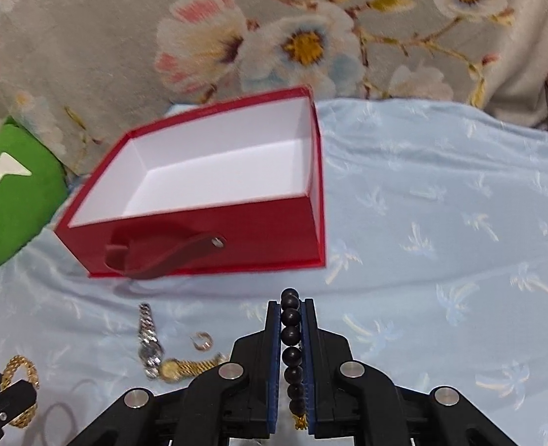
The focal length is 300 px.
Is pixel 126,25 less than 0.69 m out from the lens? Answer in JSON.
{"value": true}
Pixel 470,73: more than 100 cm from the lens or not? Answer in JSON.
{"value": false}
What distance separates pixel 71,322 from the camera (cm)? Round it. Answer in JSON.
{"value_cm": 31}
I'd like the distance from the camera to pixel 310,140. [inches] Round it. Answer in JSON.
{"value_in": 18}
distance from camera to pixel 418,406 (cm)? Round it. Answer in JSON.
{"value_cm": 6}
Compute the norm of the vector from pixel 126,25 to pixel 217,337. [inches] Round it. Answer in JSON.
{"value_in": 20}
